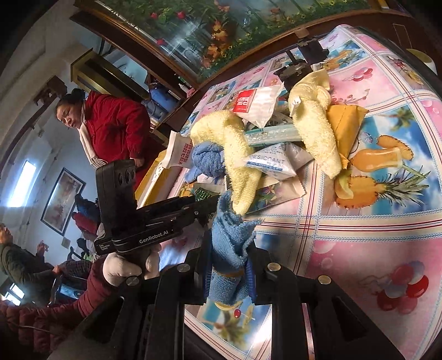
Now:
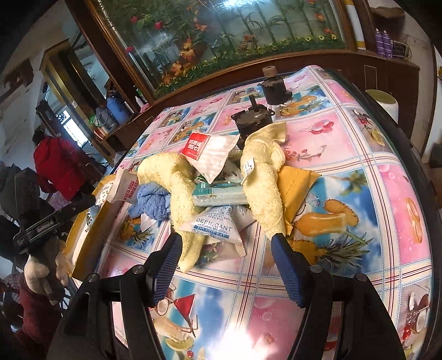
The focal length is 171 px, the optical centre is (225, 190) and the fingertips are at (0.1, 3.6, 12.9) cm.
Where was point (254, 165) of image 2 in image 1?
[300, 101]
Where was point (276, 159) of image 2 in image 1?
[322, 97]
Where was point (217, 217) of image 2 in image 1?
[269, 152]
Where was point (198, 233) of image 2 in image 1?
[250, 168]
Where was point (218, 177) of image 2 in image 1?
[270, 124]
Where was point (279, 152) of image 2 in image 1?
[324, 92]
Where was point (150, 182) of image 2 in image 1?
[203, 142]
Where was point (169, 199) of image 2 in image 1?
[223, 153]
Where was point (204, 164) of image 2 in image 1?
[254, 113]
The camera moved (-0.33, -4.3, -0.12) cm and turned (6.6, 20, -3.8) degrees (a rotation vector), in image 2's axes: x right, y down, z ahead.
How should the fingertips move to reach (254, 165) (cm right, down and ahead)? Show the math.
Same point in image 1: (300, 101)
Lens distortion: too large to triangulate
Depth by eye ≈ 17.8 cm
Right of the camera = (x - centre x) * depth / focal length = (254 - 225) * 17.8 / 171 = 3.0 cm
Down from the camera = (y - centre y) * depth / focal length = (165 - 190) * 17.8 / 171 = -2.6 cm
Offset = (right, down, depth) - fingertips = (3.0, -2.6, 17.8) - (0.1, 3.6, 12.9) = (2.9, -6.2, 4.9) cm
Between the fingers? no
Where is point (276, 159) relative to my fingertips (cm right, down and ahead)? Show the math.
Same point in image 1: (322, 97)
Lens distortion: too large to triangulate
Depth by eye ≈ 19.3 cm
Right of the camera ≈ 6.1 cm
Down from the camera ≈ -3.7 cm
Offset = (right, down, depth) - fingertips = (6.1, -3.7, 19.3) - (0.1, 3.6, 12.9) = (6.0, -7.3, 6.4) cm
Between the fingers? no
